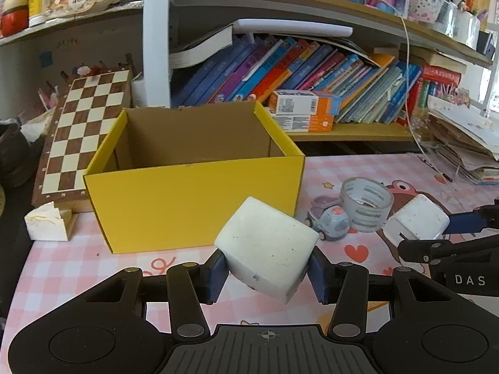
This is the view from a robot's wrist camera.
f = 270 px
Query: how far between the small white carton near (47,223) and the chessboard near (83,130)
Result: About 6.4 inches.
Query: how far between the white foam block near (265,245) and the open yellow box near (194,199)
Result: About 6.3 inches.
Query: How wide is the white foam block, so I know how far to open the claw?
Result: About 2.0 inches.
Query: Can you tell how far the white foam block is from the camera?
Result: About 5.4 inches.
Query: The chessboard or the small white carton: which one is farther away from the camera?
Result: The chessboard.
